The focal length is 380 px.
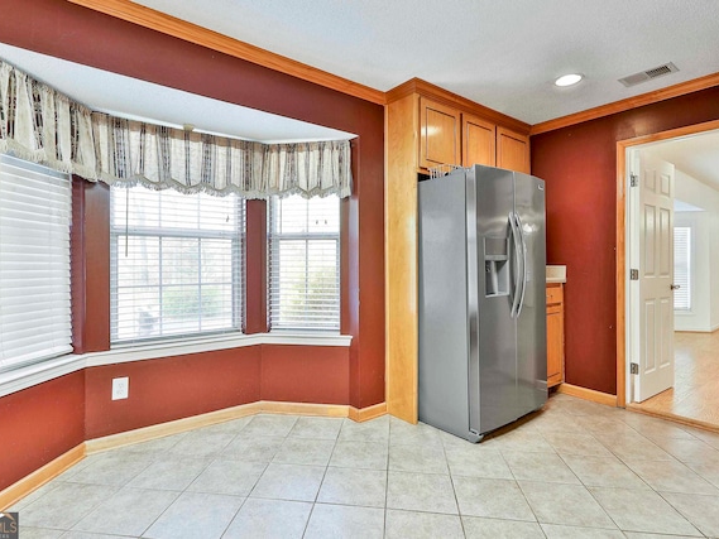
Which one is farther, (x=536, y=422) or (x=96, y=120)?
(x=536, y=422)

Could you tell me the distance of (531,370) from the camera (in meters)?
2.76

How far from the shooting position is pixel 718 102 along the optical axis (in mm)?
2638

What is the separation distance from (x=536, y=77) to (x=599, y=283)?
173 cm

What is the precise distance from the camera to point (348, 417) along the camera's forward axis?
282 centimetres

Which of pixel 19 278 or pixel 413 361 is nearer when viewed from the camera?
pixel 19 278

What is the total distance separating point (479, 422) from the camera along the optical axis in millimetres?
2405

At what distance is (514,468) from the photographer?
2135 millimetres

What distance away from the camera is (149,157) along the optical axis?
2.32 m

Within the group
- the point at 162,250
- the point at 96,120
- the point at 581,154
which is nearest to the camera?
the point at 96,120

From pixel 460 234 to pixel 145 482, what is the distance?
7.49 feet

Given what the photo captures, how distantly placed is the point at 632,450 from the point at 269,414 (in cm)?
238

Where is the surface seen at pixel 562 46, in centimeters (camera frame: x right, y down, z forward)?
(116, -128, 222)

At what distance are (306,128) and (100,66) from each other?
1.19 m

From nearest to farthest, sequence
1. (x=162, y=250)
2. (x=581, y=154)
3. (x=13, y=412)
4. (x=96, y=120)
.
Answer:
1. (x=13, y=412)
2. (x=96, y=120)
3. (x=162, y=250)
4. (x=581, y=154)

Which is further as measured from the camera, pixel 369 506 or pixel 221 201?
pixel 221 201

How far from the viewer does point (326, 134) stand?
106 inches

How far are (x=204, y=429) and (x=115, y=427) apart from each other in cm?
54

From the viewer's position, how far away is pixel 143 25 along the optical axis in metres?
1.87

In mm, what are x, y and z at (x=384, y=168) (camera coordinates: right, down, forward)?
(187, -768, 2873)

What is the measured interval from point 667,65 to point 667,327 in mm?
2140

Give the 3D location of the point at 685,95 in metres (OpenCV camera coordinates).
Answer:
(2.29, -1.23, 2.77)

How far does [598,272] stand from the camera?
3217 millimetres
